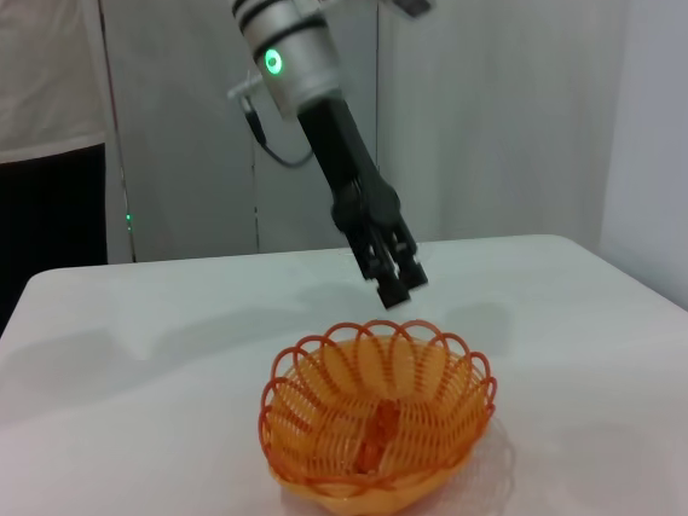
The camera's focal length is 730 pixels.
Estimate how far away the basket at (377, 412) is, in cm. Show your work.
Real size ≈ 14.5 cm
Opposite edges: (259, 419), (489, 419)
Apparent size = 489 − 259 = 230 px
Depth = focal length × real size / apparent size = 730 × 14.5 / 230 = 46.0 cm
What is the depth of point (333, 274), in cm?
79.1
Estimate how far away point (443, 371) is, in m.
0.517
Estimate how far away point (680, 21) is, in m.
0.726
